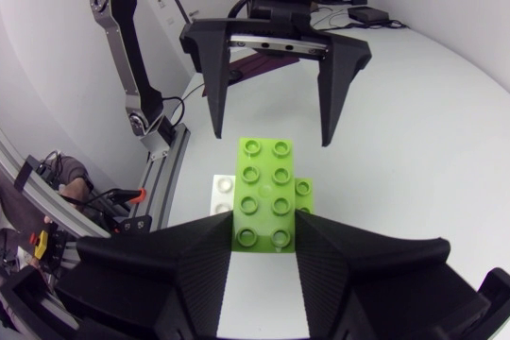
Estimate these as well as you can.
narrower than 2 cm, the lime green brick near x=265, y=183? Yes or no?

no

